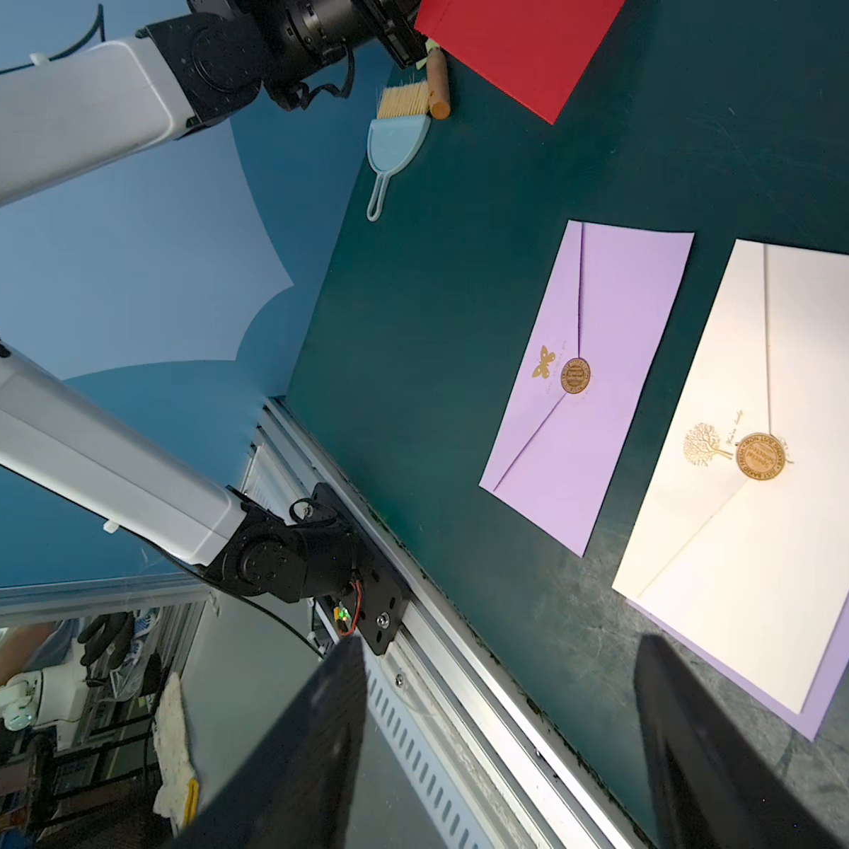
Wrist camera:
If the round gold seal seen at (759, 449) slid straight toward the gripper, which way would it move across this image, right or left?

Left.

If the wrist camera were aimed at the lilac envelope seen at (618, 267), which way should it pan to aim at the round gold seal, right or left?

Right.

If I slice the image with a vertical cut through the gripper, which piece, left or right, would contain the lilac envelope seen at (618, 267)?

Right.

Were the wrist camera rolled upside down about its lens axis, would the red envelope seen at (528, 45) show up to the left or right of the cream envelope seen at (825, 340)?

Right.

